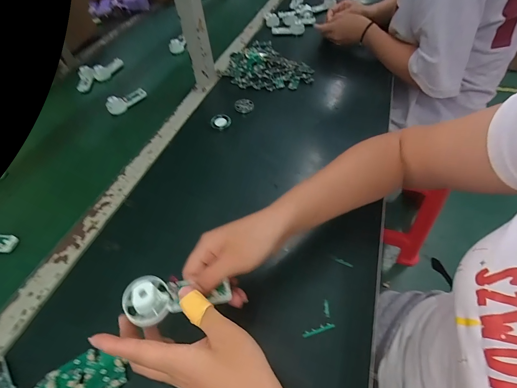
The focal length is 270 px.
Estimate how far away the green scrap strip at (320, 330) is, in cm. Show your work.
Endpoints: (302, 336), (334, 324)
Physical span ≈ 3.9 cm
Span in pixels = √((334 - 302)² + (336 - 324)²) = 34 px
Depth = focal length · physical span / span in pixels = 270 · 3.9 / 34 = 31.0 cm
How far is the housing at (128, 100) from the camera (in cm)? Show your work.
Endpoints: (105, 107), (147, 95)
Physical span ≈ 9.9 cm
Span in pixels = √((147 - 105)² + (107 - 95)²) = 44 px
Depth = focal length · physical span / span in pixels = 270 · 9.9 / 44 = 60.8 cm
